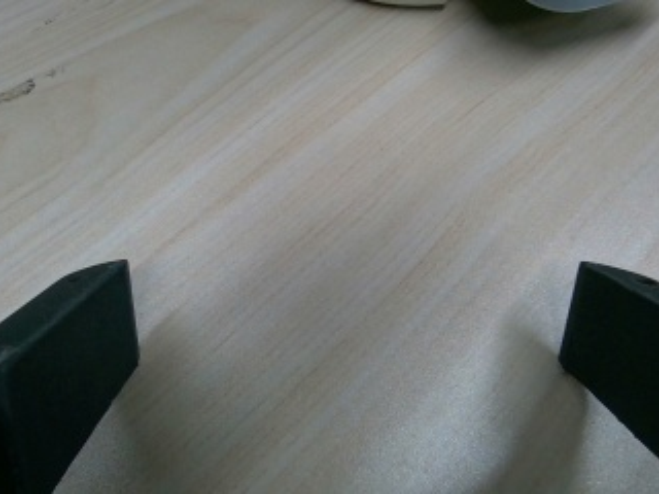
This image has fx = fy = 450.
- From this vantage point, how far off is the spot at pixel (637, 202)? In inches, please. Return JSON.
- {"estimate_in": 4.8}
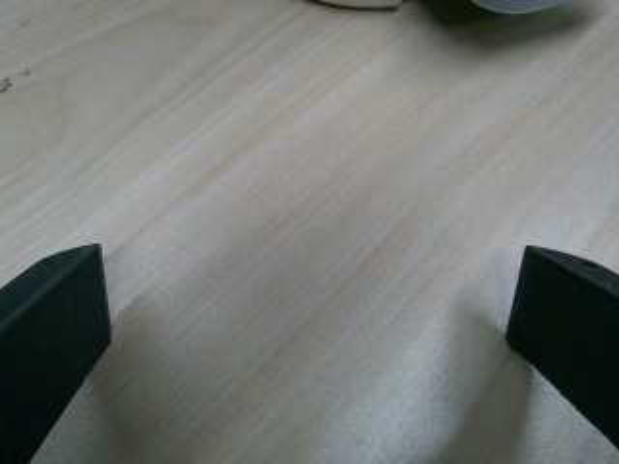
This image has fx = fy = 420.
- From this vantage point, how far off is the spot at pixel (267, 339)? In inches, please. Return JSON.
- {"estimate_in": 3.9}
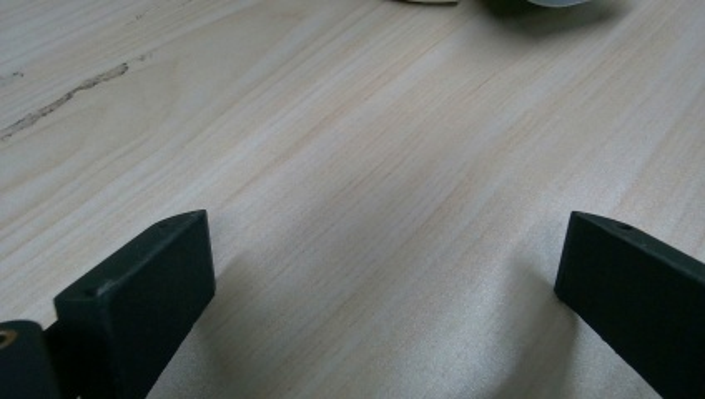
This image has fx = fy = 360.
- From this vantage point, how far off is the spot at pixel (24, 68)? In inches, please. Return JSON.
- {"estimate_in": 5.4}
